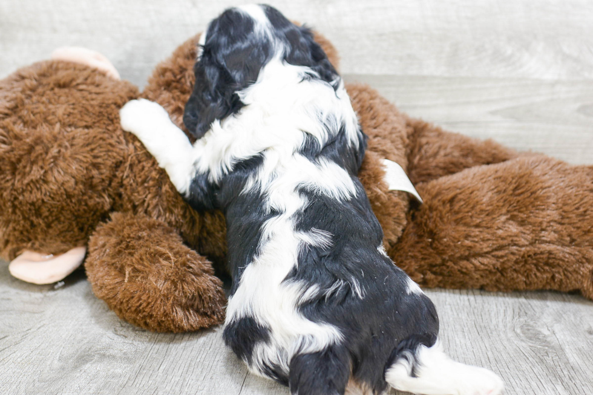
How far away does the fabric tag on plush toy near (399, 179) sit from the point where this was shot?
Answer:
Roughly 42.1 centimeters.
